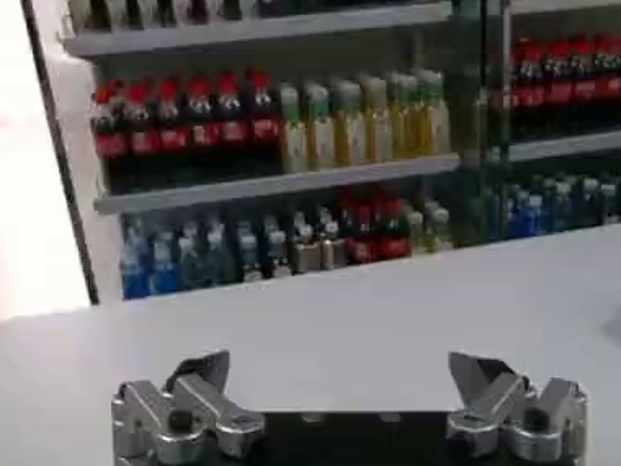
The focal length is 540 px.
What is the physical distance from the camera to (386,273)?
54.6cm

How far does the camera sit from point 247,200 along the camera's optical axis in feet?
5.01

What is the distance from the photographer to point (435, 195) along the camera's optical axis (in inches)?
60.11

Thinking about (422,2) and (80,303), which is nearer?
(422,2)

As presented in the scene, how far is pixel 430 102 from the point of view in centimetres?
132.7

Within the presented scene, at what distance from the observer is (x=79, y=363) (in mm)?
433

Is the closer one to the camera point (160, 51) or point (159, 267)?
point (159, 267)

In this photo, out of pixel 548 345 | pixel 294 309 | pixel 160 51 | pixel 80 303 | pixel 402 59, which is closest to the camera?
pixel 548 345

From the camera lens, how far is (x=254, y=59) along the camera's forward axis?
60.46 inches

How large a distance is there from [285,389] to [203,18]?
106.7 centimetres

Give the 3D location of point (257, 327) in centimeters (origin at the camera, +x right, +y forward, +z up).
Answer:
(-4.5, 46.2, -8.1)

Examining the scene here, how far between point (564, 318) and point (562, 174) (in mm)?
1260

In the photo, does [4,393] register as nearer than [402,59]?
Yes

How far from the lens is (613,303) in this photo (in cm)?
44.8

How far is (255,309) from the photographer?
19.54 inches

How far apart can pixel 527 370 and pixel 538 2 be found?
119.7 centimetres

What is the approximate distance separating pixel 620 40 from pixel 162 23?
1182 mm

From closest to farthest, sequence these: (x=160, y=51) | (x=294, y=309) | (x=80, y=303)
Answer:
(x=294, y=309) < (x=160, y=51) < (x=80, y=303)

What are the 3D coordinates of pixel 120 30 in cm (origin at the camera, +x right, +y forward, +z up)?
(-42.3, 119.1, 45.1)

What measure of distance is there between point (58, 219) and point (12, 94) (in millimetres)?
436

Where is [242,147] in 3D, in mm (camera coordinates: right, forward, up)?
(-163, 1293, 204)

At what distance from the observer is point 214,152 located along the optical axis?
4.215 ft

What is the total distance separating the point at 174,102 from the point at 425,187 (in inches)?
28.95
